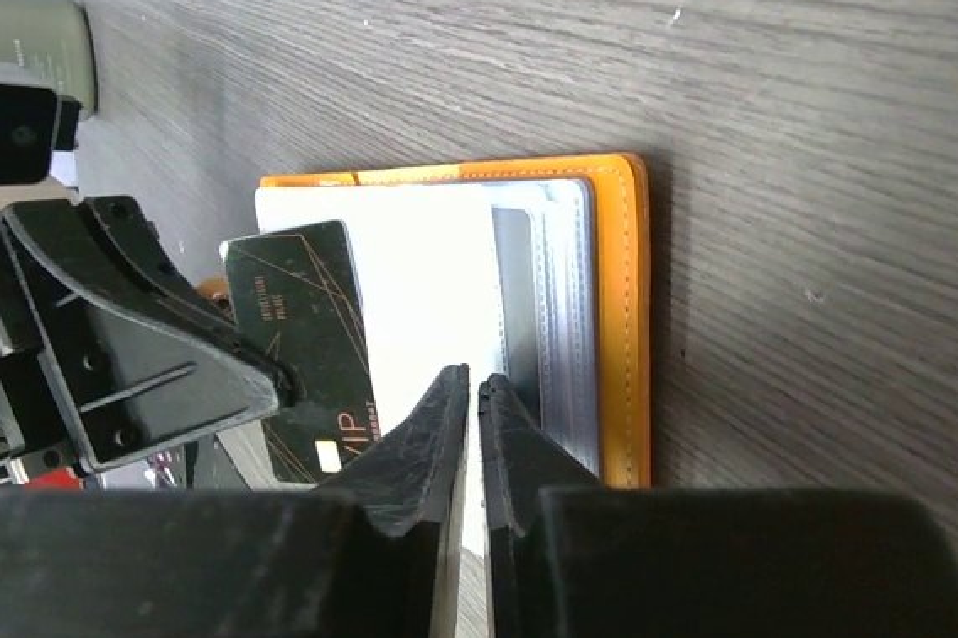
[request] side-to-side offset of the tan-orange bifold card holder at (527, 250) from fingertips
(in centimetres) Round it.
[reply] 1 right
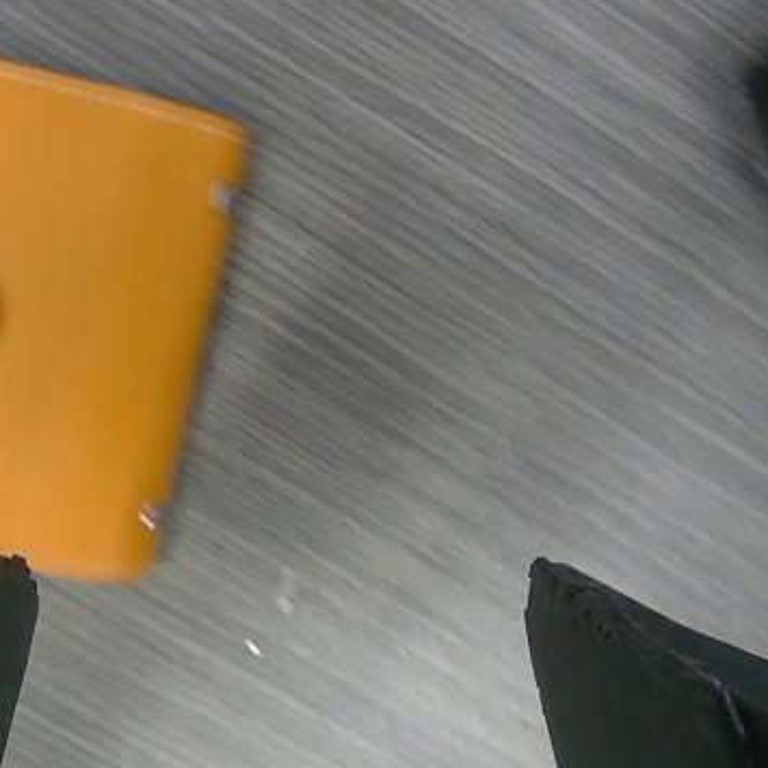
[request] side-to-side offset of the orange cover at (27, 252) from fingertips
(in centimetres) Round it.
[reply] 5 left
